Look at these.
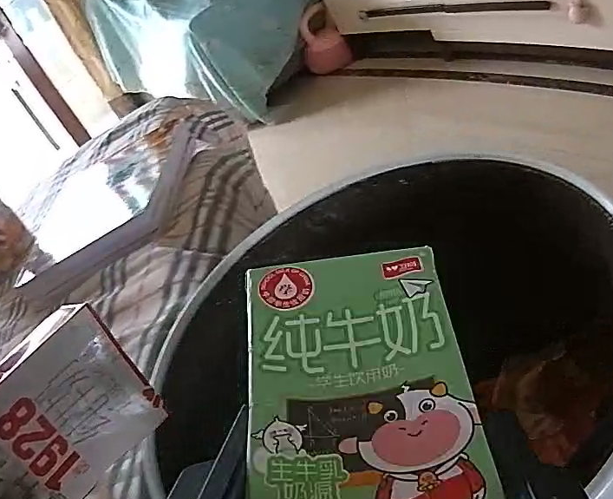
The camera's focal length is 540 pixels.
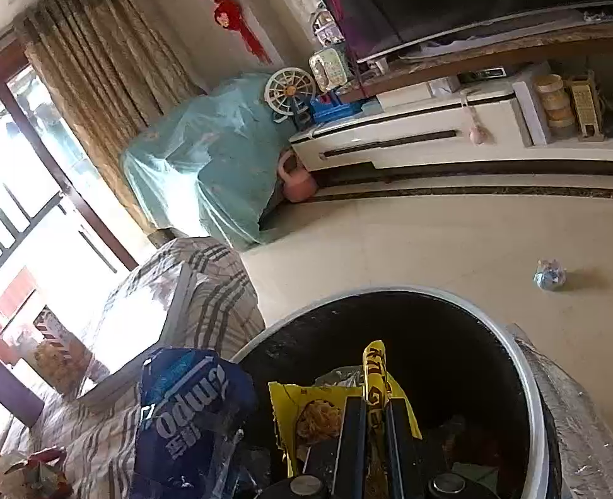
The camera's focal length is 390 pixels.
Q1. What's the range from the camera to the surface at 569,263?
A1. The depth of the surface at 569,263 is 29.8 inches.

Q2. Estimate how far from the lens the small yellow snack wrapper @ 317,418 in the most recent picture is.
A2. The small yellow snack wrapper @ 317,418 in the most recent picture lies at roughly 5.0 inches from the camera.

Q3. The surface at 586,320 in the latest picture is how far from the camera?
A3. The distance from the camera to the surface at 586,320 in the latest picture is 24.3 inches.

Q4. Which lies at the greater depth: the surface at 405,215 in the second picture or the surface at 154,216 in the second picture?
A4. When the surface at 405,215 in the second picture and the surface at 154,216 in the second picture are compared by camera distance, the farther is the surface at 154,216 in the second picture.

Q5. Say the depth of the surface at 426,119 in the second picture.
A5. The depth of the surface at 426,119 in the second picture is 49.7 inches.

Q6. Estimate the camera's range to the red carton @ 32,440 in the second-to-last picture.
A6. The red carton @ 32,440 in the second-to-last picture lies at roughly 5.4 inches from the camera.

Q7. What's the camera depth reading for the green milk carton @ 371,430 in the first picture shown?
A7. The z-distance from the camera to the green milk carton @ 371,430 in the first picture shown is 3.7 inches.

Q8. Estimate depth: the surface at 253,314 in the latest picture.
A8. The scene depth at the surface at 253,314 in the latest picture is 19.7 inches.

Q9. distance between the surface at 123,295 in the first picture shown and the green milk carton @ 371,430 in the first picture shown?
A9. Measured in 3D, the distance from the surface at 123,295 in the first picture shown to the green milk carton @ 371,430 in the first picture shown is 11.0 inches.

